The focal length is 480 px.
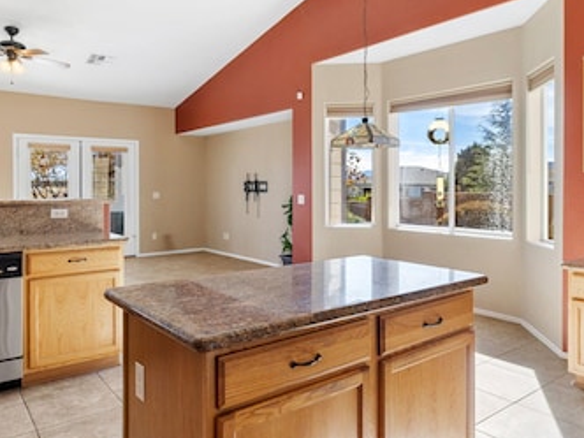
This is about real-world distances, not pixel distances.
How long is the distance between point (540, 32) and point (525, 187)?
4.39 feet

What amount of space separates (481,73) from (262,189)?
4072mm

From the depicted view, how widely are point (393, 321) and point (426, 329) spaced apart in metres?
0.21

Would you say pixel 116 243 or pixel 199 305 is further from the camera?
pixel 116 243

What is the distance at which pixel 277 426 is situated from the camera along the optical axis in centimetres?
143

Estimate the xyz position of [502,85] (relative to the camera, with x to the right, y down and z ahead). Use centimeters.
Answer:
(198, -127, 441)

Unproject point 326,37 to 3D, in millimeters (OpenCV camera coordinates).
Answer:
(400, -2110, 5398)

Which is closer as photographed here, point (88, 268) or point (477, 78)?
point (88, 268)

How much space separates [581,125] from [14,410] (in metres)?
4.10

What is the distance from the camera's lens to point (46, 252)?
315 centimetres

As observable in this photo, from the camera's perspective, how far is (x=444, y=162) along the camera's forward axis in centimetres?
507

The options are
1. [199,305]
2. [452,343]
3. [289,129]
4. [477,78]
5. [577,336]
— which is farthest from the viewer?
[289,129]

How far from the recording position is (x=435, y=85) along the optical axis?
16.1ft

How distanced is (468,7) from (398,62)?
132 cm

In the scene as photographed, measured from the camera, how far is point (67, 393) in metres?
3.14

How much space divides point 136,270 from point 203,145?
3.04 meters

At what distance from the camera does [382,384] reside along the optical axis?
1707 mm

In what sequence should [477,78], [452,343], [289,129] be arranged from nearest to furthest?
[452,343] < [477,78] < [289,129]

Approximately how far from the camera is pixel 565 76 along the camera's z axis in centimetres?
341

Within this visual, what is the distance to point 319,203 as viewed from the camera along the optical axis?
566 cm

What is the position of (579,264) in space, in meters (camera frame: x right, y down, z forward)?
(1.79, 0.28, 2.98)

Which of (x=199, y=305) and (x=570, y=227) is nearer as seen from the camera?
(x=199, y=305)

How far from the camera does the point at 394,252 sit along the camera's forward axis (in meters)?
5.47
